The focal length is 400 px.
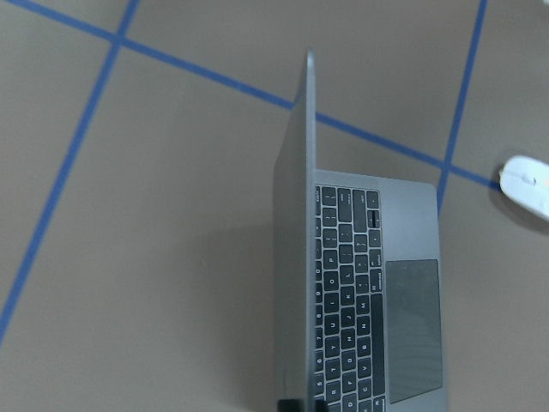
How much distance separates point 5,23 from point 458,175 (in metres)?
0.522

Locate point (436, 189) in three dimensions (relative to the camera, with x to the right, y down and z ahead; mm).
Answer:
(190, -22, 468)

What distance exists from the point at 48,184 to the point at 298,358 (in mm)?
326

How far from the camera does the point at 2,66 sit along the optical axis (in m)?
0.398

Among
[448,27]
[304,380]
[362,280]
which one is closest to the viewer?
[304,380]

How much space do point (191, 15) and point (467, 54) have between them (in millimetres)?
340

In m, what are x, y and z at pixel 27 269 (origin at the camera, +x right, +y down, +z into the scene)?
(-0.237, 0.060, 0.380)

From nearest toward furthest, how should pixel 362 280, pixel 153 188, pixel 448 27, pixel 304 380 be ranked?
1. pixel 304 380
2. pixel 362 280
3. pixel 153 188
4. pixel 448 27

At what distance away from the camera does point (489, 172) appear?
1.585 feet

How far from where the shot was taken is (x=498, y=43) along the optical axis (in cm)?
51.2

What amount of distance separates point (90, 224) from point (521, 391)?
0.510 meters

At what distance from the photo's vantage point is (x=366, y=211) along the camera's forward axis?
1.291 ft

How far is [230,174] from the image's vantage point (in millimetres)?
427

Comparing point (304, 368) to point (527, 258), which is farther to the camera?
point (527, 258)

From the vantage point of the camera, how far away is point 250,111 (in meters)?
0.440

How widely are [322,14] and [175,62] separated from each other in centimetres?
18.3

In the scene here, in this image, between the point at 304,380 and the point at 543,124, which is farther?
the point at 543,124

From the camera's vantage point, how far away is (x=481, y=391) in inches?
17.60

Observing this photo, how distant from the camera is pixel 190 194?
1.368ft

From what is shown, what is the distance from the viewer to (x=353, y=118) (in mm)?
461

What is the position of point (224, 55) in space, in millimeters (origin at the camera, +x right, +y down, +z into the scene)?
(-56, -169, 442)

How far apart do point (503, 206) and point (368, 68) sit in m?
0.233

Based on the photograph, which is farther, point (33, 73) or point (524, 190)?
point (524, 190)
